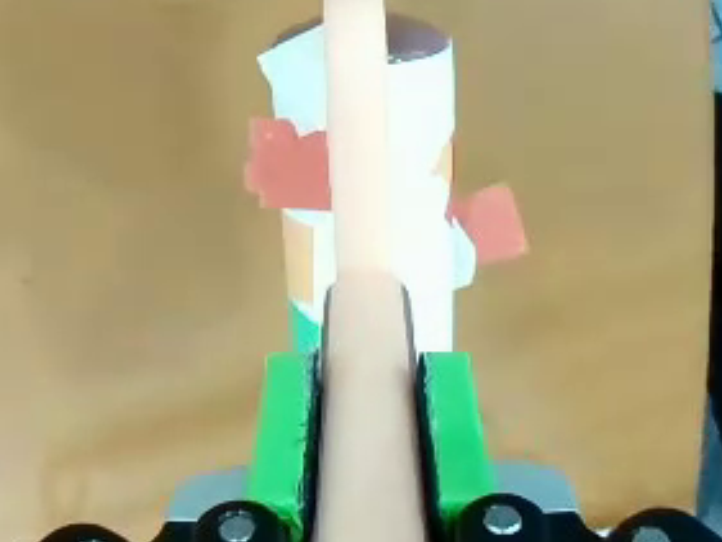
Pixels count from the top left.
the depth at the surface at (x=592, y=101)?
32.1 cm
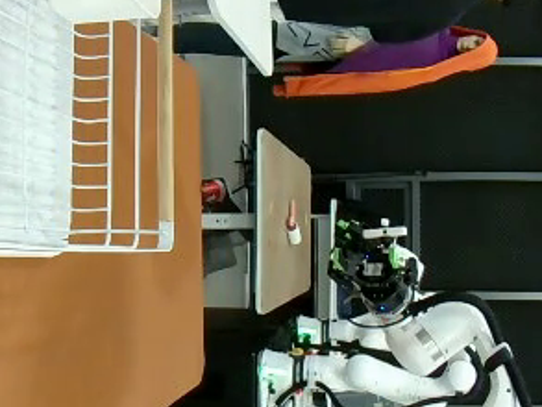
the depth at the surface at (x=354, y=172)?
490.2 cm
